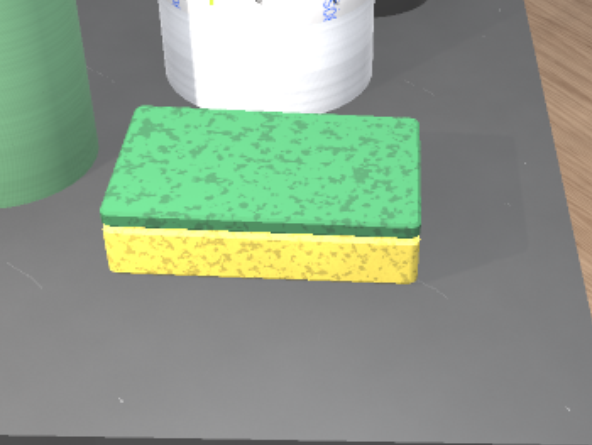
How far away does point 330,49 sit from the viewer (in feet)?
1.47

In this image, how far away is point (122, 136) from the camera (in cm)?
44.8

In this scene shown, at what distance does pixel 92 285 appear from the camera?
0.38 meters

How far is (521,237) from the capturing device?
0.39 meters

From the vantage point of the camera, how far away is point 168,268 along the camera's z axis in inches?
14.74

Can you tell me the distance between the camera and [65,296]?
1.215 ft

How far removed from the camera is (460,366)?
1.117ft
